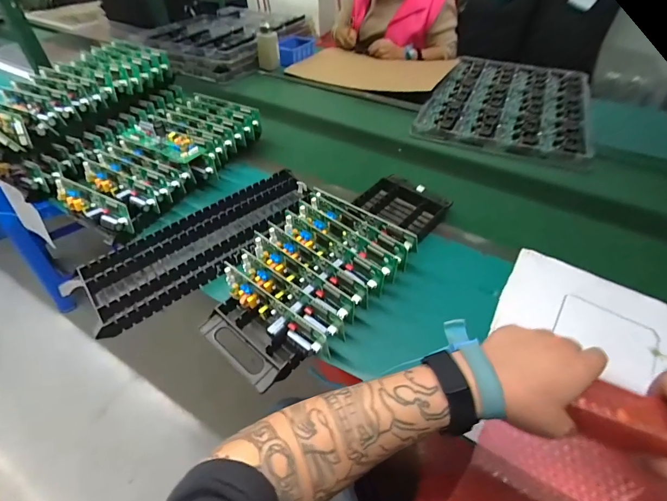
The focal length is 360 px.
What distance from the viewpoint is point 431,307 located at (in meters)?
0.546

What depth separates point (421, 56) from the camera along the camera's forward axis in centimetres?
131.2

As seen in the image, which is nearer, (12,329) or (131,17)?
(131,17)

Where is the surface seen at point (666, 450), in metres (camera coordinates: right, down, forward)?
(0.282, 0.170, 0.306)

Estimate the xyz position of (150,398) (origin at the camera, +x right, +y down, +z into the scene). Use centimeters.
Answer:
(-57.1, 46.1, 112.6)

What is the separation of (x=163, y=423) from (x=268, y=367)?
88.0cm

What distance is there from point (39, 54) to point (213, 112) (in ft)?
2.090

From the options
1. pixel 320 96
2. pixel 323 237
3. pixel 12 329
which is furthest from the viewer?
pixel 12 329

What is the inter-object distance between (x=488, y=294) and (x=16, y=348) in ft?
5.965

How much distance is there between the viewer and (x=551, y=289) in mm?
602

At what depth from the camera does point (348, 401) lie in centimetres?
30.7

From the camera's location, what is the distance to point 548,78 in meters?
1.082

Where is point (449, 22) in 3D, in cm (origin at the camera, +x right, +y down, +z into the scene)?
(41.7, -81.9, 129.7)

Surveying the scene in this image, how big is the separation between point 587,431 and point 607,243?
22.74 inches

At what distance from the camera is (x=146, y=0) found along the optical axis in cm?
127.5

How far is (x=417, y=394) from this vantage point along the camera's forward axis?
29.6 cm

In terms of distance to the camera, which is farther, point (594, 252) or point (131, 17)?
point (131, 17)

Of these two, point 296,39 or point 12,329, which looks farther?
point 12,329

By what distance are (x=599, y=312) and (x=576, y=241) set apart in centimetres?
39.8

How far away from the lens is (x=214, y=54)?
1.097m

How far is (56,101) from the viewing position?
0.707 meters

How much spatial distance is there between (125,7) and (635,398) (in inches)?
70.13

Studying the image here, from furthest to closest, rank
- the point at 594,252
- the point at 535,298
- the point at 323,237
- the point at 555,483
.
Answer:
the point at 594,252, the point at 535,298, the point at 323,237, the point at 555,483
